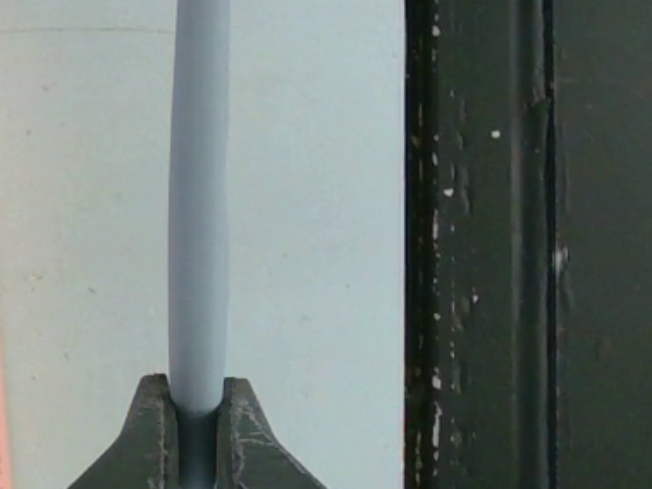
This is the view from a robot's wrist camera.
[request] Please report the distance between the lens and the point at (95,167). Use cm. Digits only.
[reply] 37.0
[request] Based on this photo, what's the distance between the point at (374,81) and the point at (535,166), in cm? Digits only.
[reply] 9.2
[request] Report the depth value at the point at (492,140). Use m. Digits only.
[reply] 0.398
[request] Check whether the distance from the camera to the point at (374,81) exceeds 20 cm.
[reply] Yes
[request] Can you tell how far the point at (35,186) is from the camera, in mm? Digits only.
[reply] 365
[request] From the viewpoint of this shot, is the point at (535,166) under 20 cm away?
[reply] No
